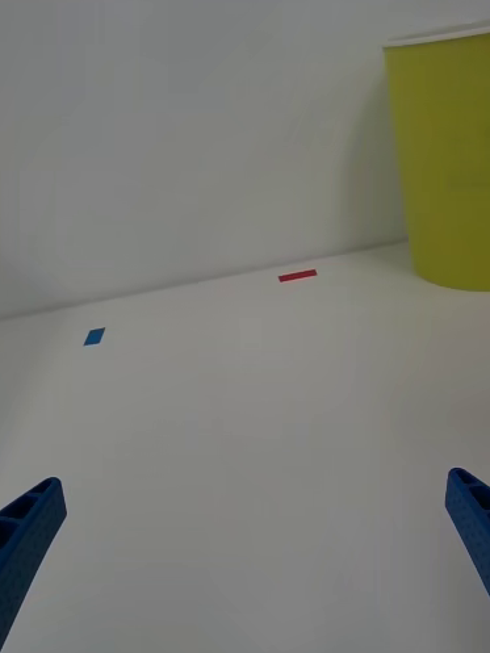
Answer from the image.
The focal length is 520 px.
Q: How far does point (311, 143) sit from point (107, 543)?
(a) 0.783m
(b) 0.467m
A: (b) 0.467m
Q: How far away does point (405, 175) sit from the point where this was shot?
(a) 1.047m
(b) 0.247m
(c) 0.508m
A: (c) 0.508m
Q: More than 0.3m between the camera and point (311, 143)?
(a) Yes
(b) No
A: (a) Yes
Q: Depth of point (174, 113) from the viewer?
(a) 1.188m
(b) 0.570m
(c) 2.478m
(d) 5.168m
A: (b) 0.570m
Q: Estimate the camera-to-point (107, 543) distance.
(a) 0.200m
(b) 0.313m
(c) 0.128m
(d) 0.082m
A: (b) 0.313m
